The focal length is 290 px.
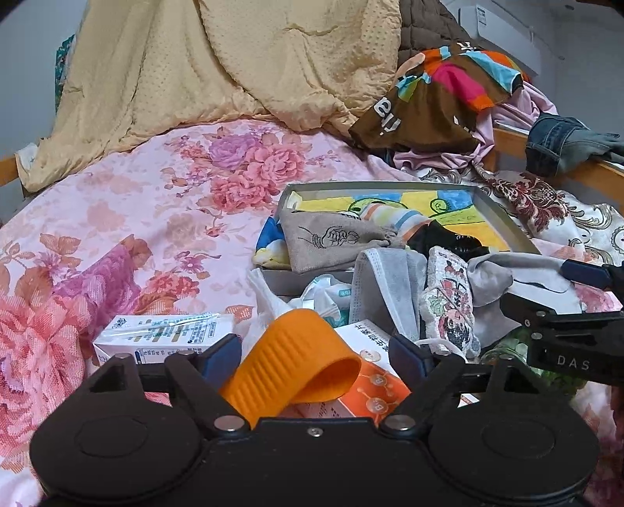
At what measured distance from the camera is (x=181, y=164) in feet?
1.822

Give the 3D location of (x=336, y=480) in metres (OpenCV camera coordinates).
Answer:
(0.004, 0.039, 0.043)

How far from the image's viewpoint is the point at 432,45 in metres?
0.638

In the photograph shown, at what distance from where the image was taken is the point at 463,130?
522 millimetres

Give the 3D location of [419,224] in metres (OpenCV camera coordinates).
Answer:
(0.128, -0.055, 0.343)

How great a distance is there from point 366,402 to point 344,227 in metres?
0.197

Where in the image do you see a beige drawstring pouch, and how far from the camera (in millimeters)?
[328, 242], 294 millimeters

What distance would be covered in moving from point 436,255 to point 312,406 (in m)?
0.155

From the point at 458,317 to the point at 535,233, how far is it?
28.2 centimetres

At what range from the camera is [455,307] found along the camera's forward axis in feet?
0.709

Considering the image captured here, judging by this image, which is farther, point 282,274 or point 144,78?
point 144,78

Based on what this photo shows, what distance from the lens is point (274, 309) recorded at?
0.185 meters

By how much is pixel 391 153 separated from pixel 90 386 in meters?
0.725

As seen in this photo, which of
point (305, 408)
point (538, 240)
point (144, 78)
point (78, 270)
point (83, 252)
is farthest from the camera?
point (144, 78)

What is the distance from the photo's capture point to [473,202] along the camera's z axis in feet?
1.539

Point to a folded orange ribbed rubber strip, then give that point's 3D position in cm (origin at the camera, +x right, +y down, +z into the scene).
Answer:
(296, 359), at (-0.8, 3.8, 11.8)

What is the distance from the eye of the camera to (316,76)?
80.9 cm

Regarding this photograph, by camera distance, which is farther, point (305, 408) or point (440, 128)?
point (440, 128)

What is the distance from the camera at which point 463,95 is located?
51.8 cm
